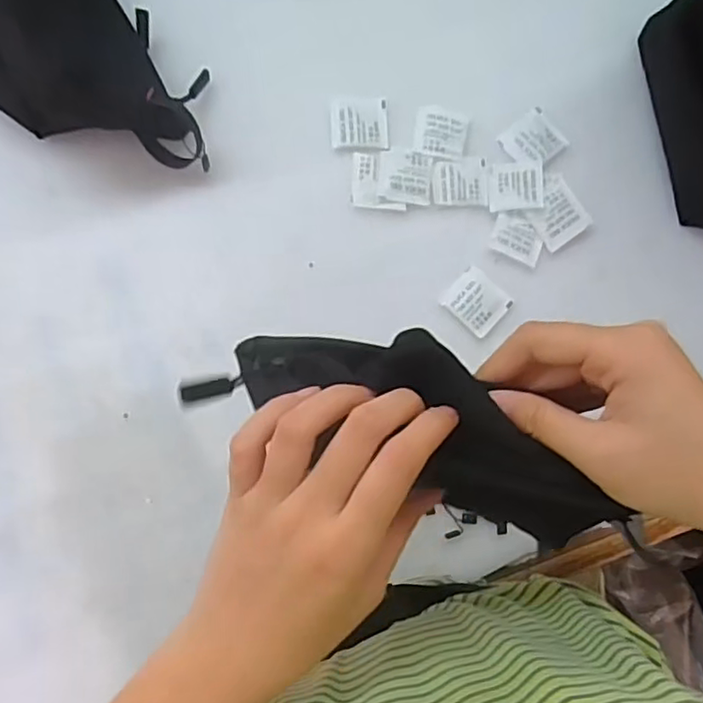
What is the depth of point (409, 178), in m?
0.457
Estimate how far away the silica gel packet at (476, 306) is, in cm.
45.8
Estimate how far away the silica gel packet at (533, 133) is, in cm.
47.7
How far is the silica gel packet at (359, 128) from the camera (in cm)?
46.1
